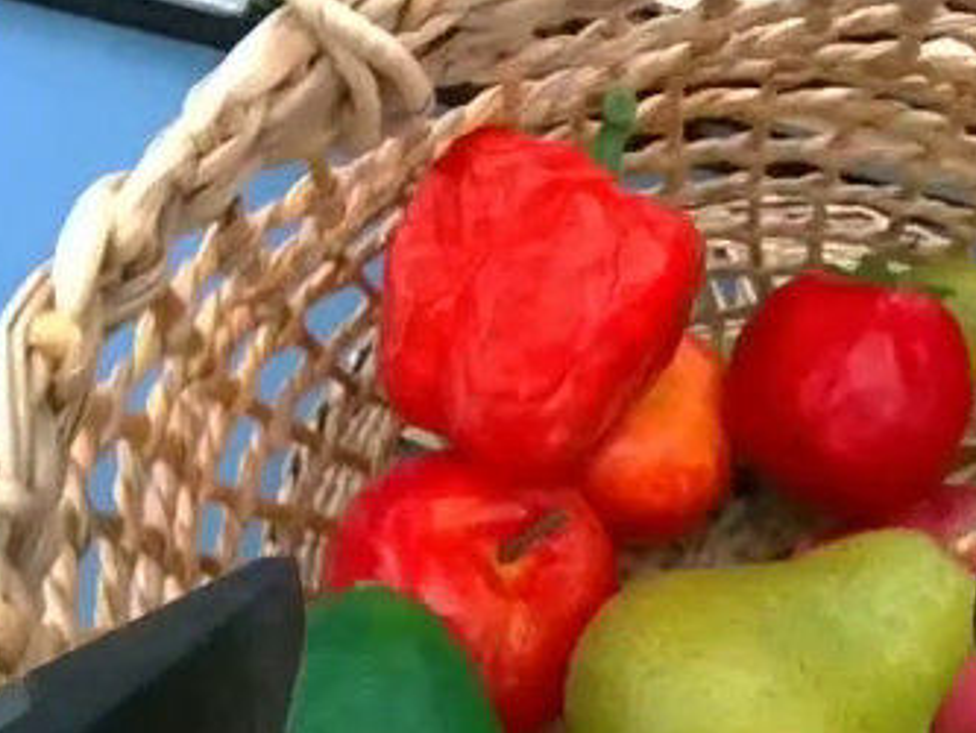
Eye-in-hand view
Input: Starting from the centre of the picture, which direction leads toward the yellow-green pear at (763, 708), right or left?
Output: Right.
Input: In a list sorted by decreasing x-coordinate, would an object exactly at the image centre come before or after the yellow-green pear at (763, 708)?
Output: After.
